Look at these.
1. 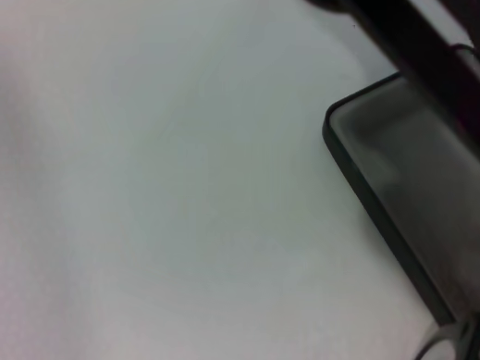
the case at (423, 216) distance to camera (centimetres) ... 20.2
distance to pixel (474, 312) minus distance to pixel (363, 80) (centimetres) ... -3.6
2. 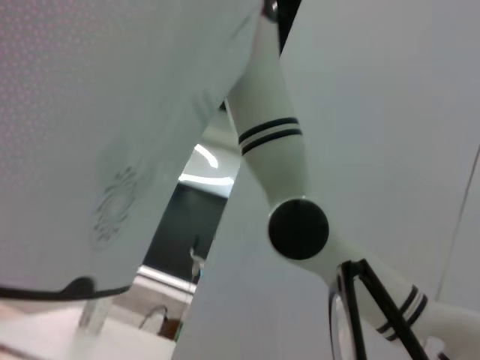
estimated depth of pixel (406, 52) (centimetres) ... 82.2
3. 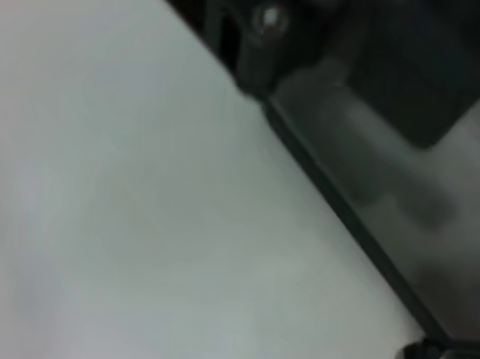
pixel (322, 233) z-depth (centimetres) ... 26.2
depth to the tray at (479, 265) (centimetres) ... 25.5
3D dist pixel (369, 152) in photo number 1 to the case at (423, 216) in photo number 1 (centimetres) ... 3.0
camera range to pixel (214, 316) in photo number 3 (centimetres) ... 25.1
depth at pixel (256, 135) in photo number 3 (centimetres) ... 27.5
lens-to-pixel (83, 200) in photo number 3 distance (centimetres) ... 26.6
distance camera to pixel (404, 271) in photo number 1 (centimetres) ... 20.6
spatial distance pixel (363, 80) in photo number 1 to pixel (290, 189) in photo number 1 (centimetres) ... 5.5
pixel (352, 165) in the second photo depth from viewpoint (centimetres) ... 79.2
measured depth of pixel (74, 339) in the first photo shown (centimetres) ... 19.7
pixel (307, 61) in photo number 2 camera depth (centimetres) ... 84.6
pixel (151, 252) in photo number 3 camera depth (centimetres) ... 25.9
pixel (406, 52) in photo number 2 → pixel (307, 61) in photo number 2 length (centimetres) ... 17.5
